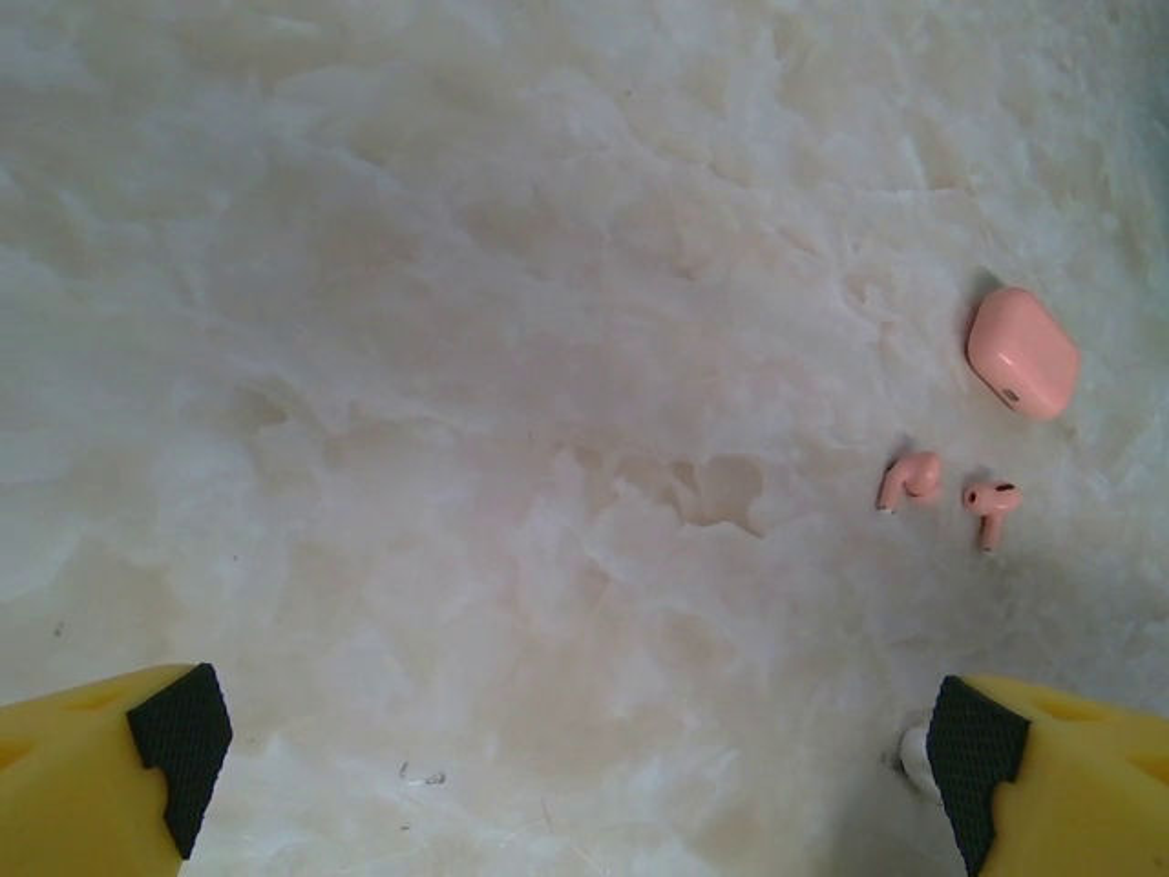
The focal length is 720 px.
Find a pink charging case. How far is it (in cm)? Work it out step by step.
Location: (1020, 351)
Opposite edges: (981, 307), (1068, 403)
Apparent size = √((1068 - 981)² + (403 - 307)²) = 130 px
True size ≈ 5.9 cm
Depth = focal length · true size / apparent size = 720 · 5.9 / 130 = 32.7 cm
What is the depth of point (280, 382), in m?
0.188
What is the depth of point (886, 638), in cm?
28.1
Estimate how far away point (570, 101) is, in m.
0.237
